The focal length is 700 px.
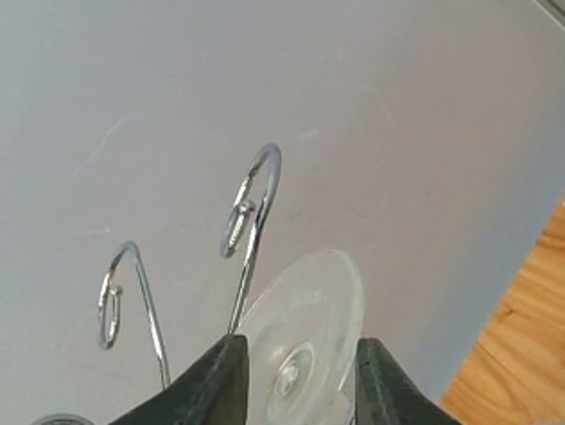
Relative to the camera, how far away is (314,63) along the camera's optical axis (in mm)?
552

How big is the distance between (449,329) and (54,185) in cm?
37.0

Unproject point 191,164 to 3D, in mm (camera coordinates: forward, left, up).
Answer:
(538, 68, 36)

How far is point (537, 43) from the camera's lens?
614 millimetres

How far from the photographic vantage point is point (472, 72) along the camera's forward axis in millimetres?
599

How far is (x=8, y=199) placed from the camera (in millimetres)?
501

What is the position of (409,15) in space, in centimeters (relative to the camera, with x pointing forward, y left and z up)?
(56.9, -10.3, 15.8)

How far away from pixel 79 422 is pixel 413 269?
0.31 m

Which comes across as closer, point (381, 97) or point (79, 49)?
point (79, 49)

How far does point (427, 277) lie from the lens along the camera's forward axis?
62.9 cm

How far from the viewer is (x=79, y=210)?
51.9 cm

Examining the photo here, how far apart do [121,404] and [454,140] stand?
358mm

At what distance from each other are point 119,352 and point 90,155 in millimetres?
156

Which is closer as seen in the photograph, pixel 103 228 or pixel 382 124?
pixel 103 228

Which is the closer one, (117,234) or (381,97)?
(117,234)

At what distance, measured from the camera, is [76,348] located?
540 mm

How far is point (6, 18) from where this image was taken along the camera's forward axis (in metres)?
0.48

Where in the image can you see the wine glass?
(291, 359)
